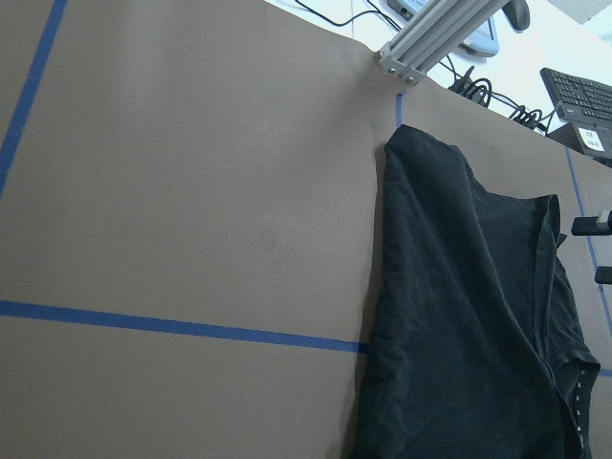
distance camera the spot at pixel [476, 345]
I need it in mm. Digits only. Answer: 500
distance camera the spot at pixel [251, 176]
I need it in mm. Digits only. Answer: 439
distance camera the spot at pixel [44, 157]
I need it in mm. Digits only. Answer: 348
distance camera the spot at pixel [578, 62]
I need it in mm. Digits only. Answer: 1273
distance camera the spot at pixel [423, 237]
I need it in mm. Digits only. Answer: 512
